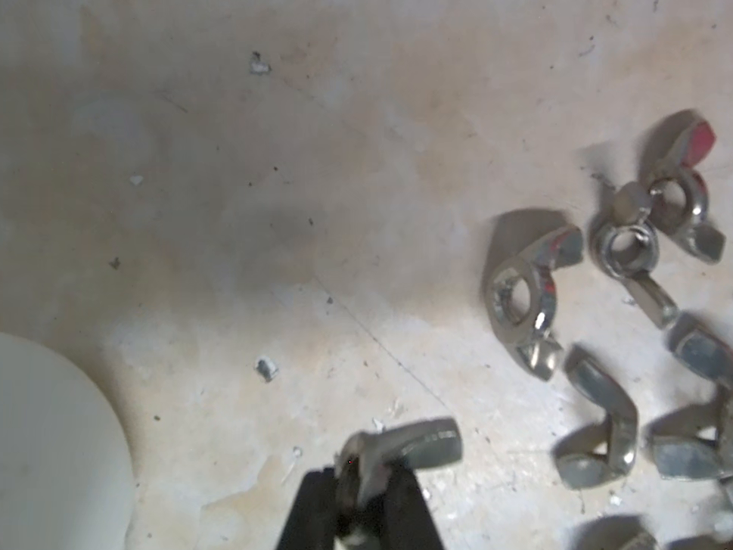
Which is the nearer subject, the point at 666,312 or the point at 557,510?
the point at 666,312

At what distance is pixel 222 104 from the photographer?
135 mm

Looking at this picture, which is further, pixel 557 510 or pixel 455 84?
pixel 557 510

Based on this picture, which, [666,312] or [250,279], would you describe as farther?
[250,279]

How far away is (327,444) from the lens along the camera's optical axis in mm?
154

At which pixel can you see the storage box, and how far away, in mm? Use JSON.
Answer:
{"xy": [1, 405], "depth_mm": 118}

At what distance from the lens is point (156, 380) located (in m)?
0.153

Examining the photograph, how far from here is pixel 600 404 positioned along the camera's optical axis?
13.9 centimetres

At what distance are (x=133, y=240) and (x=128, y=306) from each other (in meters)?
0.018

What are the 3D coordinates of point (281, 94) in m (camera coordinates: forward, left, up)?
(0.133, 0.023, 0.046)

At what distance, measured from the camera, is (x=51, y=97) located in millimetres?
138

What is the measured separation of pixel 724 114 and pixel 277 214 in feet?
0.395

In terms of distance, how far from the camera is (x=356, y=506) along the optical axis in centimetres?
9.4

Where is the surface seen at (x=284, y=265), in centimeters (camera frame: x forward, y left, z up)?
(14.3, 2.3, 0.3)

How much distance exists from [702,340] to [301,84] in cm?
12.2

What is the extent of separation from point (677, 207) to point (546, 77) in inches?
1.76

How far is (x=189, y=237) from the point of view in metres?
0.144

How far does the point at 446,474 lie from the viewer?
6.02 inches
